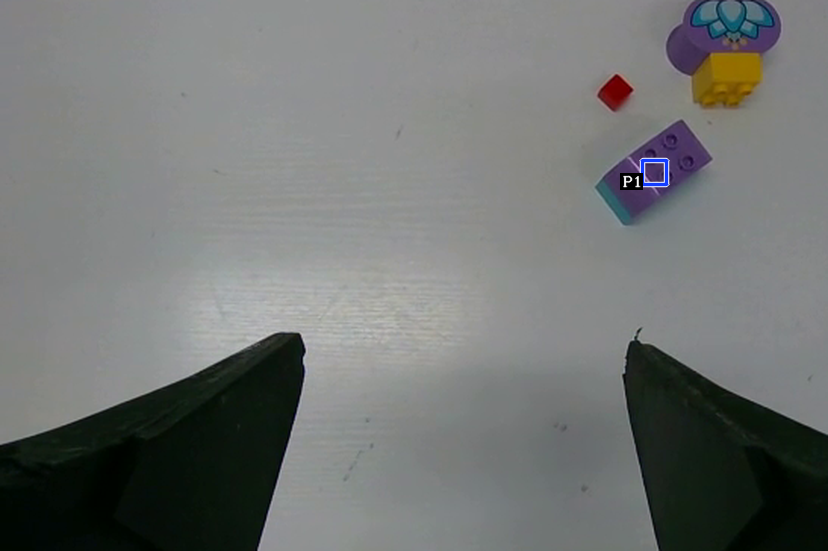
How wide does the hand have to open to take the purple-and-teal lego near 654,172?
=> 0.030 m
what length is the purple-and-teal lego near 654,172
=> 0.063 m
